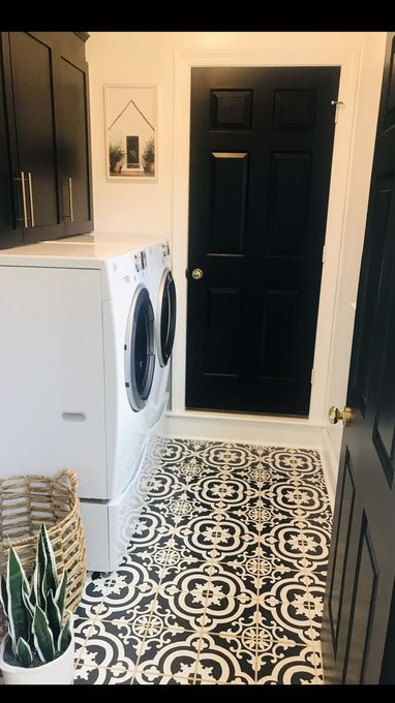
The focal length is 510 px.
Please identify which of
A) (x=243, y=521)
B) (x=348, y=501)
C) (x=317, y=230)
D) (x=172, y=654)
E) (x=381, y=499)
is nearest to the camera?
(x=381, y=499)

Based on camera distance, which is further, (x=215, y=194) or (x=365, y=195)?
(x=215, y=194)

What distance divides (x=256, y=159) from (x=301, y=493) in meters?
1.82

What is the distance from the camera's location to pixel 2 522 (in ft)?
5.76

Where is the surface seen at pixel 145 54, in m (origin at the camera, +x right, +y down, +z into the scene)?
(-0.28, -1.58, 2.73)

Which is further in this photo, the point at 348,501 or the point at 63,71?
the point at 63,71

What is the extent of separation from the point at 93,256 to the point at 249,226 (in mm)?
1449

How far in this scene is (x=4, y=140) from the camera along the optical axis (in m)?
1.72

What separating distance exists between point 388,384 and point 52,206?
170cm

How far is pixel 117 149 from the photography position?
112 inches

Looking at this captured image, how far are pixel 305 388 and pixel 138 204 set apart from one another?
1.47 m

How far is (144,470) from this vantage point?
2.34 meters

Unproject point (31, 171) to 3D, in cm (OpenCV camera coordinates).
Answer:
(-63, -68, 193)

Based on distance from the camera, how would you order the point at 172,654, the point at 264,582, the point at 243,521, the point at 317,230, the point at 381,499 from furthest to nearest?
the point at 317,230
the point at 243,521
the point at 264,582
the point at 172,654
the point at 381,499

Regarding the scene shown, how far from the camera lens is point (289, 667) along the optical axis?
5.24 ft

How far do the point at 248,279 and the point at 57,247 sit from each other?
4.38ft

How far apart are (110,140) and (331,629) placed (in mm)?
2564

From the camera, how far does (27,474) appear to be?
185cm

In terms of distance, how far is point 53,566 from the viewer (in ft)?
4.50

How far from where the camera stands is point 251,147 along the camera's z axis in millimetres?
2820

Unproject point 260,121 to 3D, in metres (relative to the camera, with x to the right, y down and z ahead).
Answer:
(0.34, -1.25, 2.78)

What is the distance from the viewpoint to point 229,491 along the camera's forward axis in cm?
262

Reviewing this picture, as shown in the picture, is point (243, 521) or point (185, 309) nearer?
point (243, 521)
